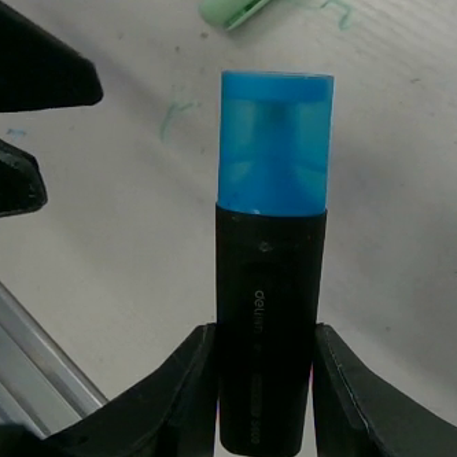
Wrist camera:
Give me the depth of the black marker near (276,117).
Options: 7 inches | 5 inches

5 inches

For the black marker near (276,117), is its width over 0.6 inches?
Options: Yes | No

Yes

